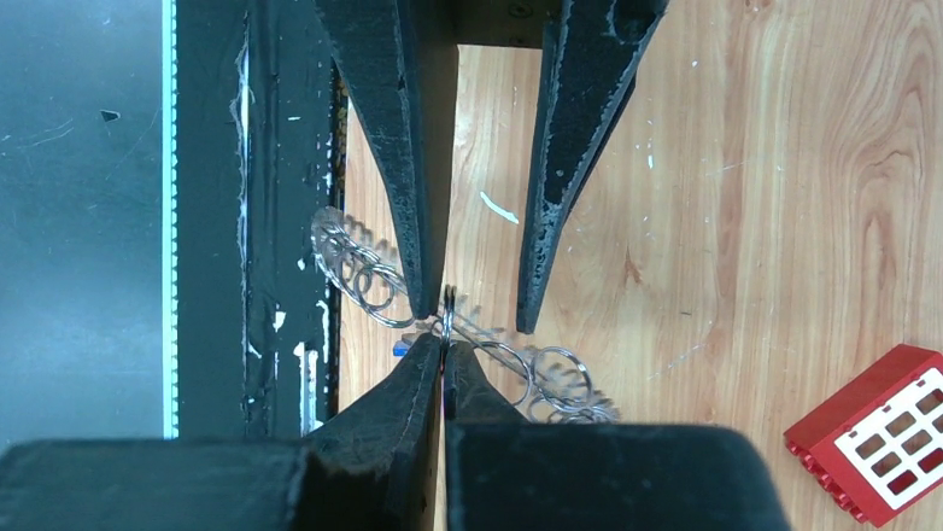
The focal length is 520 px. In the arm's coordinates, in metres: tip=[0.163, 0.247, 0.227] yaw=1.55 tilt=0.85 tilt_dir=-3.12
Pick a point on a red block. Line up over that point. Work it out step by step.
Red block: pixel (886, 439)
Where the gripper would land: (476, 303)
Error right in the image ~ 0.250 m
Error up in the image ~ -0.082 m
Image right, in the arm's axes = (cos(yaw), sin(yaw)) = (cos(1.55), sin(1.55)) = (0.021, 1.000)
Image up, in the arm's axes = (-sin(yaw), cos(yaw)) = (-1.000, 0.021)
Move = error right * image right + error up * image up = 0.250 * (0.021, 1.000) + (-0.082) * (-1.000, 0.021) = (0.087, 0.248) m
New position = tip + move = (0.163, 0.247) + (0.087, 0.248) = (0.250, 0.495) m
Distance to move = sqrt(0.087**2 + 0.248**2) = 0.263 m
Lined up before the move (within 0.02 m)? 0.263 >= 0.02, so no
